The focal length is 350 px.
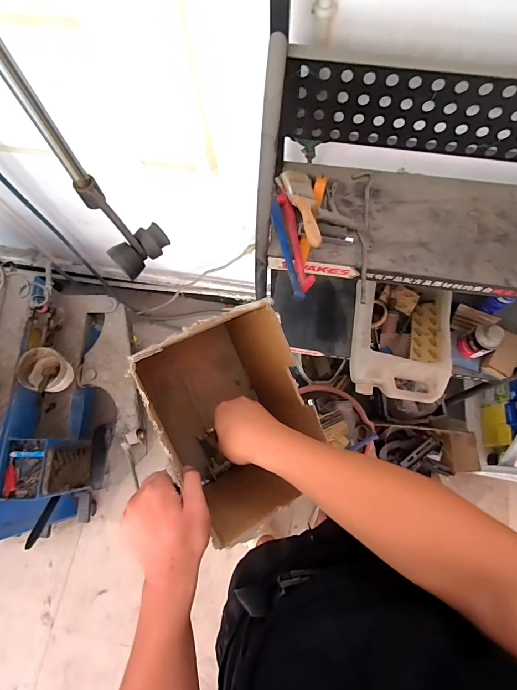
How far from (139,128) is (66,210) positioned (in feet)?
1.495

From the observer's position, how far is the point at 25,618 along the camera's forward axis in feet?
3.807

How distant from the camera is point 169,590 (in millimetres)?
345

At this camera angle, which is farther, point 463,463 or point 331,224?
point 463,463

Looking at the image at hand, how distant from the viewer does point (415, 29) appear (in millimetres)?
504

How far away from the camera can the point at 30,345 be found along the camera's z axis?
1.020 meters

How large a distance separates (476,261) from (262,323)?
41.2cm

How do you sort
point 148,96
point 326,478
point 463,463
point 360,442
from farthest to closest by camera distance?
point 463,463 > point 360,442 > point 148,96 > point 326,478

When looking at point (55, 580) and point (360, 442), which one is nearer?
point (360, 442)

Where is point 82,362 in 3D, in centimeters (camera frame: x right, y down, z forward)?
(-56.5, 5.8, 111.3)

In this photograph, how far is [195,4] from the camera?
0.564m

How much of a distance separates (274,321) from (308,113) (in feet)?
1.187

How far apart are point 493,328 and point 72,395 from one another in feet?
3.862

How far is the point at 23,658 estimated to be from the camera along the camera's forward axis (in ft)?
3.712

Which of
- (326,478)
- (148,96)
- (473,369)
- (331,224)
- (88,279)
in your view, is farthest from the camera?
(88,279)

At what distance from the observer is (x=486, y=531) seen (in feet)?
0.917

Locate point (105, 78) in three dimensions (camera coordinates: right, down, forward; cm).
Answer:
(-29.6, -51.5, 67.0)

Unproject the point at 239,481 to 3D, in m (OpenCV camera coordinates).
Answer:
(-0.030, 0.214, 0.544)

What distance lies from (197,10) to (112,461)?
1.113 meters

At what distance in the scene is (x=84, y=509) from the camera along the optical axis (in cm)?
122.9

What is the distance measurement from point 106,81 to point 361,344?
2.490 feet

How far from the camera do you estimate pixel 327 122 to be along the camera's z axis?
562 mm
